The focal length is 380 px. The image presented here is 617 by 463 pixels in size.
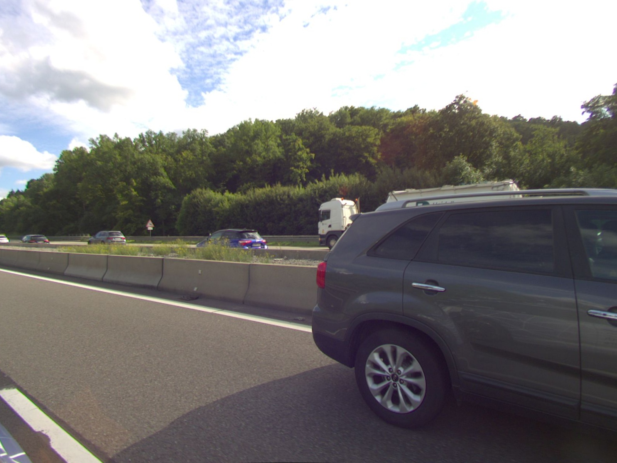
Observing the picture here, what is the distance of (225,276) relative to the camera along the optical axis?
8741 millimetres

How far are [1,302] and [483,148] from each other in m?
43.4

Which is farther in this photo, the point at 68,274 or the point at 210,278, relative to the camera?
the point at 68,274

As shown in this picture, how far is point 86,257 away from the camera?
1372 cm

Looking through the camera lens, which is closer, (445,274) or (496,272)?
(445,274)

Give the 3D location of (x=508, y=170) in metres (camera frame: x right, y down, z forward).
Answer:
(21.06, -6.24, 41.71)

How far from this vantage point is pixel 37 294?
1004 centimetres

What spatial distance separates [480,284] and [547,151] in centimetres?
4477

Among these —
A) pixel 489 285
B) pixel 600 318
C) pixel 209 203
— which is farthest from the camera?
pixel 209 203

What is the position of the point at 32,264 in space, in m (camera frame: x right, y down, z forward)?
(-12.93, 1.51, 17.44)

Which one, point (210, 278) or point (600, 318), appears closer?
point (600, 318)

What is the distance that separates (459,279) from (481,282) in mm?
135

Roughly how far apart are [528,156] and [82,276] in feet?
145

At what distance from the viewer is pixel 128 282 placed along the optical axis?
1133 cm

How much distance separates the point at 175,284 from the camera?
9.90 m

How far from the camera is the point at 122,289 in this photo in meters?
11.0

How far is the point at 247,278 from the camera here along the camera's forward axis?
828cm

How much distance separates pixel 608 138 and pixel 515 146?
10.5 m

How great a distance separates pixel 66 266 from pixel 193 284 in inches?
338

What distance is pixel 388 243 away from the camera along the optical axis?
3126 millimetres

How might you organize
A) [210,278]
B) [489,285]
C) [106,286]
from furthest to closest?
[106,286] → [210,278] → [489,285]

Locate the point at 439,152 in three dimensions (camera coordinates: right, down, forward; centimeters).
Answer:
(1565, -914, 4669)

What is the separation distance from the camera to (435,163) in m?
44.0
